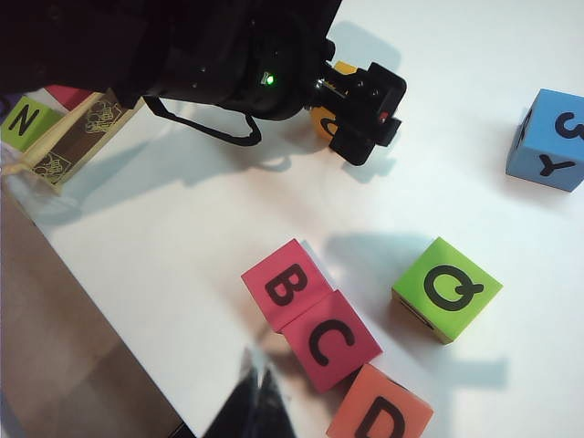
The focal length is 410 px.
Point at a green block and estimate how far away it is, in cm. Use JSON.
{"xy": [443, 287], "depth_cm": 27.9}
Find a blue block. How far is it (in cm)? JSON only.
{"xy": [546, 154], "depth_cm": 29.6}
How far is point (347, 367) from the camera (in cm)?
27.7
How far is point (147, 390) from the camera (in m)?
1.123
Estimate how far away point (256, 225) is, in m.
0.379
